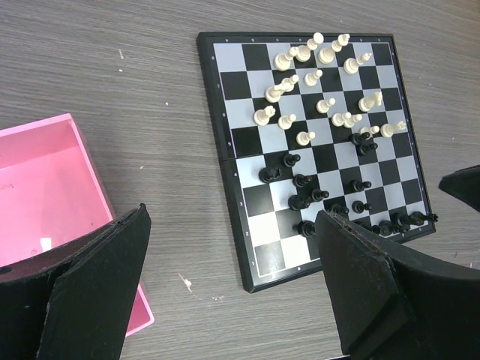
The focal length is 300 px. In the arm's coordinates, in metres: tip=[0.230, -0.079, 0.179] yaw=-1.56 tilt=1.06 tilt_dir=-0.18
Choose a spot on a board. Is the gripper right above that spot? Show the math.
Board: at (275, 255)
Spot straight below the gripper: (183, 221)
Offset right in the image ≈ 0.097 m
Offset up in the image ≈ -0.035 m
Image right, in the arm's axes = (cos(yaw), sin(yaw)) = (cos(-1.56), sin(-1.56)) = (0.011, -1.000)
Image up, in the arm's axes = (-sin(yaw), cos(yaw)) = (1.000, 0.011)
Move = offset right × image right + offset up × image up = 0.097 × (0.011, -1.000) + (-0.035) × (1.000, 0.011) = (-0.034, -0.097) m
New position = tip + move = (0.230, -0.079) + (-0.034, -0.097) = (0.196, -0.176) m
Length of the move = √((-0.034)² + (-0.097)²) = 0.103 m
Lined up (within 0.02 m)? 0.103 ≥ 0.02, so no
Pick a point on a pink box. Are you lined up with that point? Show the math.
Pink box: at (52, 193)
Spot straight below the gripper: (183, 221)
Offset right in the image ≈ -0.120 m
Offset up in the image ≈ 0.025 m
Image right, in the arm's axes = (cos(yaw), sin(yaw)) = (cos(-1.56), sin(-1.56)) = (0.011, -1.000)
Image up, in the arm's axes = (-sin(yaw), cos(yaw)) = (1.000, 0.011)
Move = offset right × image right + offset up × image up = -0.120 × (0.011, -1.000) + 0.025 × (1.000, 0.011) = (0.024, 0.120) m
New position = tip + move = (0.230, -0.079) + (0.024, 0.120) = (0.254, 0.041) m
Length of the move = √(0.024² + 0.120²) = 0.122 m
Lined up (within 0.02 m)? 0.122 ≥ 0.02, so no
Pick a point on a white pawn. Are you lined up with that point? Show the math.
White pawn: at (282, 61)
Spot straight below the gripper: (183, 221)
Offset right in the image ≈ 0.102 m
Offset up in the image ≈ 0.181 m
Image right, in the arm's axes = (cos(yaw), sin(yaw)) = (cos(-1.56), sin(-1.56)) = (0.011, -1.000)
Image up, in the arm's axes = (-sin(yaw), cos(yaw)) = (1.000, 0.011)
Move = offset right × image right + offset up × image up = 0.102 × (0.011, -1.000) + 0.181 × (1.000, 0.011) = (0.182, -0.100) m
New position = tip + move = (0.230, -0.079) + (0.182, -0.100) = (0.412, -0.179) m
Length of the move = √(0.182² + (-0.100)²) = 0.208 m
Lined up (within 0.02 m)? 0.208 ≥ 0.02, so no
